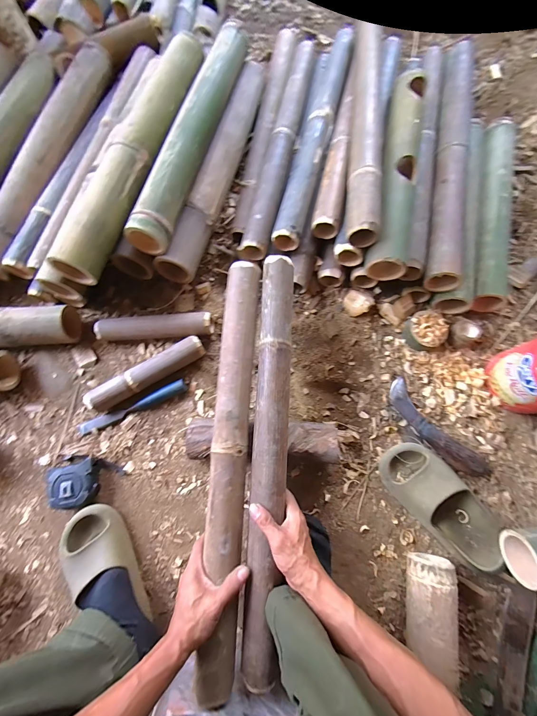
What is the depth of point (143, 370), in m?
0.581
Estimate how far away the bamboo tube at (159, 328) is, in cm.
63.3
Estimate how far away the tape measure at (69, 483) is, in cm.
55.3
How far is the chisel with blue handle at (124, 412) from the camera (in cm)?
59.6
